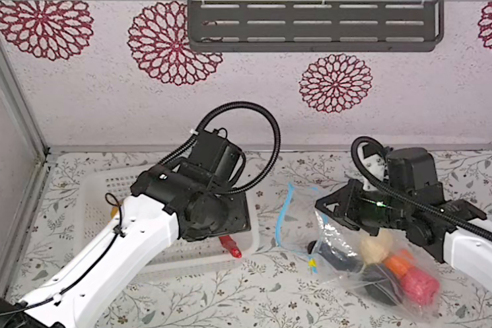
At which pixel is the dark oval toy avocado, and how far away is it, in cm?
(384, 294), 88.2 cm
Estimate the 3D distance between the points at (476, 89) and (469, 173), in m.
0.200
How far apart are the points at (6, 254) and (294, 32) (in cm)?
78.3
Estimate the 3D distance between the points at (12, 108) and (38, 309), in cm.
82.7
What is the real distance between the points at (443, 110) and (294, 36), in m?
0.475
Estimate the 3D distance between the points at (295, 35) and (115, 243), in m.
0.613
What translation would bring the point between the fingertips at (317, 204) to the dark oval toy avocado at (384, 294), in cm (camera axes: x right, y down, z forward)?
12.2, 16.2, 2.0
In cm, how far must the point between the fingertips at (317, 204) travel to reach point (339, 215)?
10.6
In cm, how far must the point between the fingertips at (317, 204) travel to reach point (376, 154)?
13.6
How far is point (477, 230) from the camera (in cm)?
59.1
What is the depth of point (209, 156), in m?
0.637
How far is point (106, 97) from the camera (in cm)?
115.8
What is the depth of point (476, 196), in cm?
114.3
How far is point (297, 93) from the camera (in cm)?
116.8
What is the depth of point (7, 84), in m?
1.092
